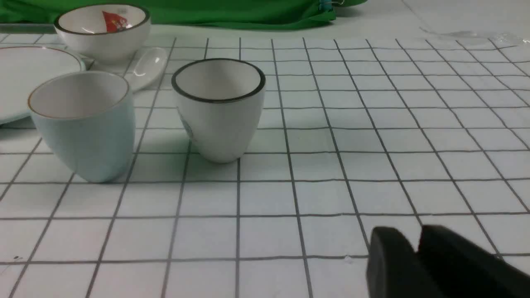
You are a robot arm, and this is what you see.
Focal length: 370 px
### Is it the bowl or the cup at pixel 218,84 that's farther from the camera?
the bowl

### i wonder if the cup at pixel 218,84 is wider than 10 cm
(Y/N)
N

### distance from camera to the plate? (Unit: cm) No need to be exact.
45 cm

